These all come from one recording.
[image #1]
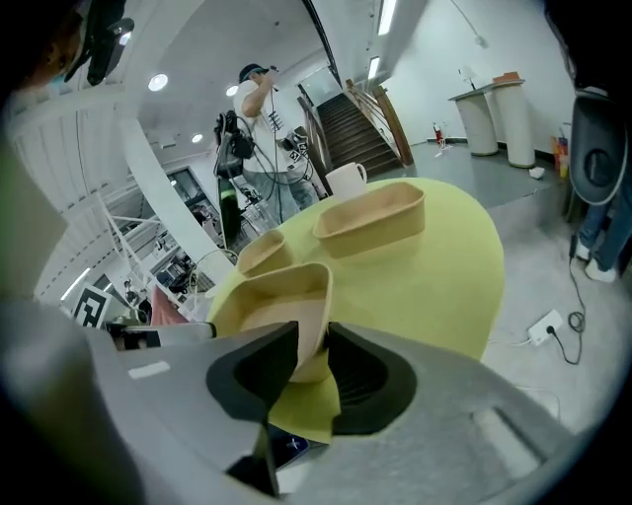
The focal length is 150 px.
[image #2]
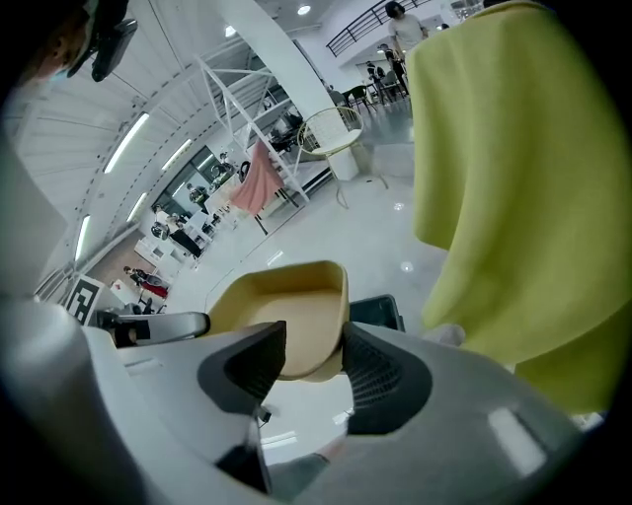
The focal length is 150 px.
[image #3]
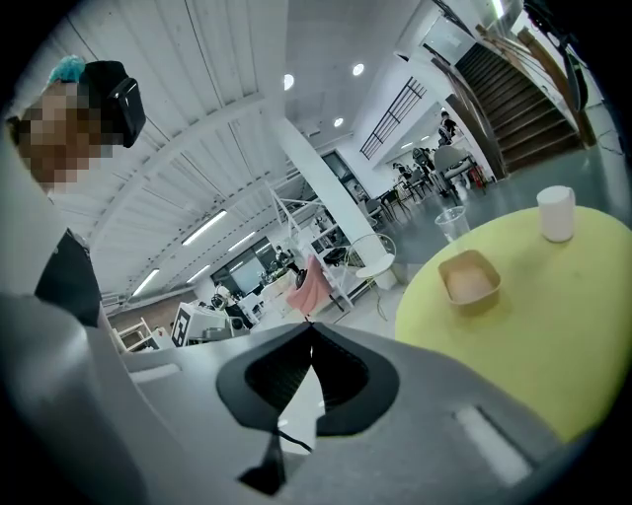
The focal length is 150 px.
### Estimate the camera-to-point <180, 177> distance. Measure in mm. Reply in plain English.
Approximately 1593 mm.

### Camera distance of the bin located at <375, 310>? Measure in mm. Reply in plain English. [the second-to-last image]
Its depth is about 402 mm.

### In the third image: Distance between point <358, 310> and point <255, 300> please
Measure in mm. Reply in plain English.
Best guess: 3624 mm.

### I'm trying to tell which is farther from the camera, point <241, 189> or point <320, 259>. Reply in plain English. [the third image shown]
The more distant is point <241, 189>.

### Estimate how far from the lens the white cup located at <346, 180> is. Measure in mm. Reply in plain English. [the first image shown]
I'd estimate 335 mm.

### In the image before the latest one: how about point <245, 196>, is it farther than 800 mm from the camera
yes

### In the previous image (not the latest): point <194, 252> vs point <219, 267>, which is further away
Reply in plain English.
It would be point <194, 252>.

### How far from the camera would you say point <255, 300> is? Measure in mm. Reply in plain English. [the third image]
Estimated at 4318 mm.

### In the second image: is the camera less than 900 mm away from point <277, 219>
no

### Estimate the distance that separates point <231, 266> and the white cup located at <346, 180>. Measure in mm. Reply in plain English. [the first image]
It comes to 1653 mm.

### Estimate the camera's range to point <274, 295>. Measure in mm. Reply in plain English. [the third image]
Roughly 3072 mm.

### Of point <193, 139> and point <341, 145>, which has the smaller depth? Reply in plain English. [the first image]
Looks like point <341, 145>.

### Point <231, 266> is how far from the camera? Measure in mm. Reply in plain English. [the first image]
Looks like 1589 mm.

